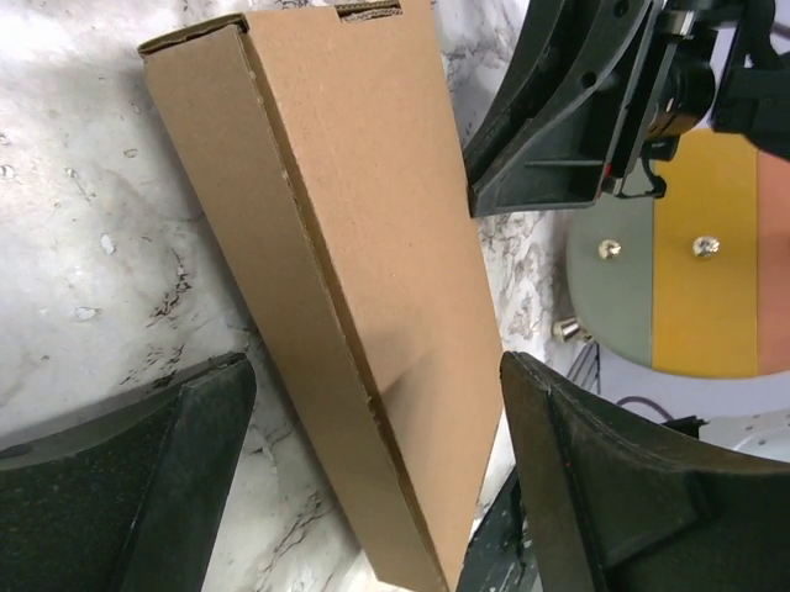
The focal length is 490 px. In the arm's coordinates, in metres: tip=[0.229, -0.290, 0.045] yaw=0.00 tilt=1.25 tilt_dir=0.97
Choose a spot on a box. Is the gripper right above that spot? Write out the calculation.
Box: at (309, 116)
Where the gripper would land: (376, 362)
Gap right in the picture ≈ -0.039 m
Gap up in the picture ≈ 0.062 m
Picture right, in the arm's axes = (cos(yaw), sin(yaw)) = (cos(0.00), sin(0.00)) = (1.000, 0.000)
Picture up, in the arm's axes = (-sin(yaw), cos(yaw)) = (0.000, 1.000)
Move = gap right × picture right + gap up × picture up = -0.039 × (1.000, 0.000) + 0.062 × (0.000, 1.000) = (-0.039, 0.062) m
Target = tip + move = (0.229, -0.290) + (-0.039, 0.062) = (0.190, -0.228) m
Length of the move = √((-0.039)² + 0.062²) = 0.073 m
Lined up (within 0.02 m)? 0.073 ≥ 0.02, so no
